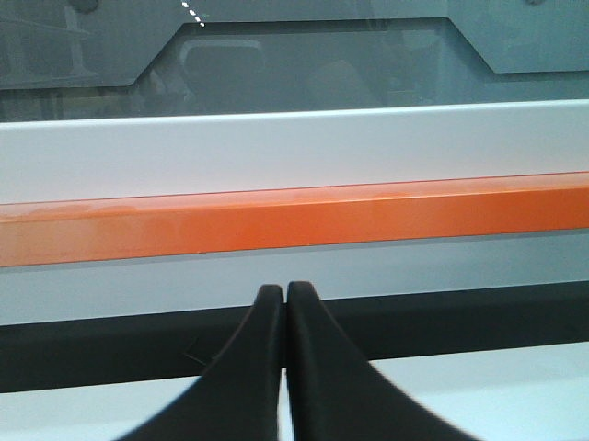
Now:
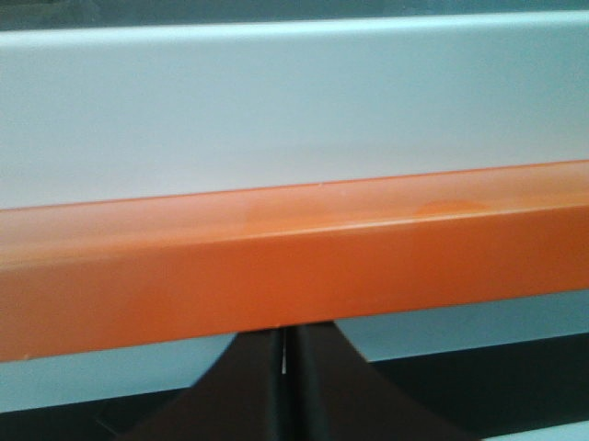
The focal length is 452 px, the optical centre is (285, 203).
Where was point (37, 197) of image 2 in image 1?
[205, 181]
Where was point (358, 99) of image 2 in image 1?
[361, 136]
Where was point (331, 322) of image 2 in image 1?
on the gripper
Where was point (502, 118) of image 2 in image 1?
[436, 148]
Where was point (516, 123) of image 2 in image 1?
[444, 150]
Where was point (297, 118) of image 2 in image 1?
[332, 145]
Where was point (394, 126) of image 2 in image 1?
[380, 150]
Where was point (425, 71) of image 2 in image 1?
[394, 123]
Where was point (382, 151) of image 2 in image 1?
[374, 163]
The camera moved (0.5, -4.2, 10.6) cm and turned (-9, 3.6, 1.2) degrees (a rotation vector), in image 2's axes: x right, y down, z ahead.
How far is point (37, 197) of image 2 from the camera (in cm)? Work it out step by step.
Match in image 1: (205, 181)
Lens distortion: small
With the camera's turn undone = (205, 181) rotated by (9, -3.6, -1.2) degrees = (172, 110)
Parallax in x = 172 - 37 = 135 px
Pixels from centre = 172 - 285 = -113 px
Depth = (focal length * move right - pixels from centre * move ahead) / parallax = (452 * 0.5 - (-113) * 10.6) / 135 = (226 - (-1197.8)) / 135 = 1423.8 / 135 = 10.5 cm
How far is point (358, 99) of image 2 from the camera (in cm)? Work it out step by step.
Match in image 1: (361, 136)
Lens distortion: small
With the camera's turn undone = (361, 136) rotated by (9, -3.6, -1.2) degrees = (332, 61)
Parallax in y = 61 - 99 = -38 px
Pixels from centre = 61 - 203 = -142 px
Depth = (focal length * move down - pixels from centre * move ahead) / parallax = (452 * (-4.2) - (-142) * 10.6) / (-38) = (-1898.4 - (-1505.2)) / (-38) = -393.2 / (-38) = 10.3 cm
